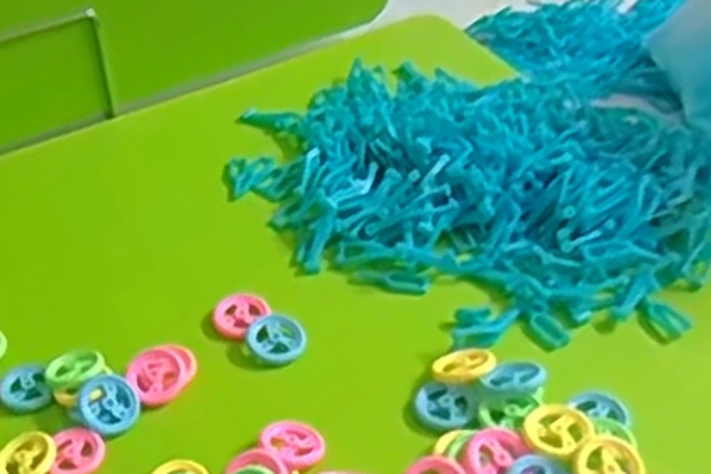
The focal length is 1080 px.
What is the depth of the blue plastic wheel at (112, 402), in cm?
51.7
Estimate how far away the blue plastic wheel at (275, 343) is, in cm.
54.8
